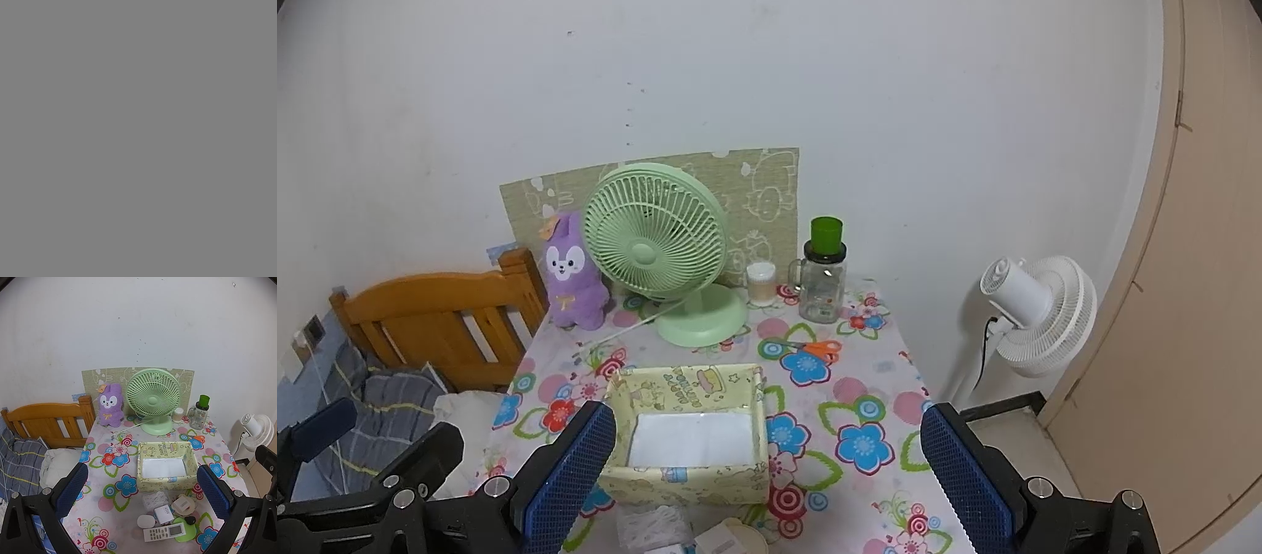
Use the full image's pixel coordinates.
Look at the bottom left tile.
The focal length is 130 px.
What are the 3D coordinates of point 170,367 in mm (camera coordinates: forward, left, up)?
(624, -161, 249)

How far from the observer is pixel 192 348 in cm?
55.8

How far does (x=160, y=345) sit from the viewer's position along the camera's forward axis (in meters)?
0.56

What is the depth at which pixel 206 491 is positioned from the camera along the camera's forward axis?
3.14 inches

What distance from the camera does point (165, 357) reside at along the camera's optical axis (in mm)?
597

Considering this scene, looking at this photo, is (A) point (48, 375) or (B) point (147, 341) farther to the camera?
(A) point (48, 375)

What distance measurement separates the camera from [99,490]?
15.68 inches

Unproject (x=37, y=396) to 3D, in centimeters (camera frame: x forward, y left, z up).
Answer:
(68.5, 68.0, 14.6)

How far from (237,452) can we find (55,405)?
1655 mm

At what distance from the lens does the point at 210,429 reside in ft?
2.17

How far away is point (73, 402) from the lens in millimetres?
729

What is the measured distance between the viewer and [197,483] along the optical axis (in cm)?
40.5

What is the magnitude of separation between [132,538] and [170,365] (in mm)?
734

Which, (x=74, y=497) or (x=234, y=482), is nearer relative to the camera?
(x=74, y=497)

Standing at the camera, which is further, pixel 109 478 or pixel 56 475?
pixel 56 475

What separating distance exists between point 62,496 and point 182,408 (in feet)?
2.53

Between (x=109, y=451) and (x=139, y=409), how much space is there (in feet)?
0.74
